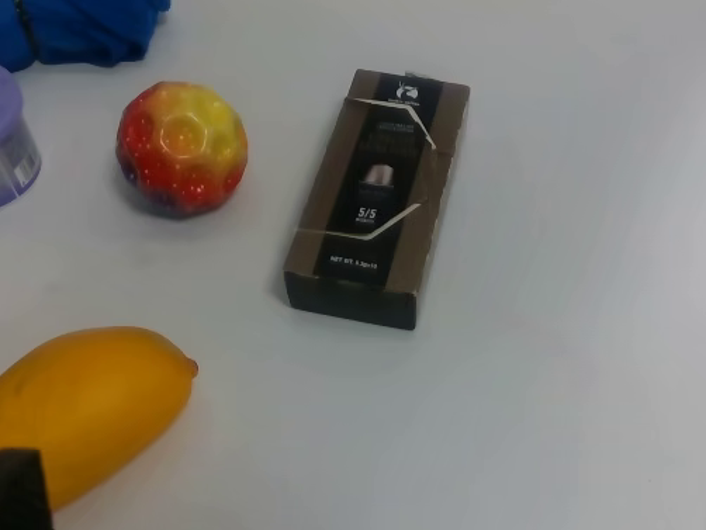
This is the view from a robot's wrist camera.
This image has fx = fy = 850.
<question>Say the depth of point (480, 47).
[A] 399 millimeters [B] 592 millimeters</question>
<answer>B</answer>
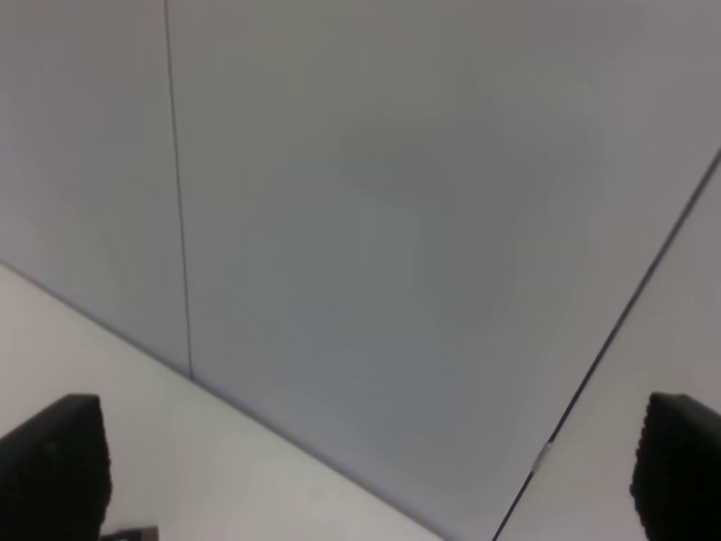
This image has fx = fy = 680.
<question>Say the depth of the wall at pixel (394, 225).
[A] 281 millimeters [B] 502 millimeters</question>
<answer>B</answer>
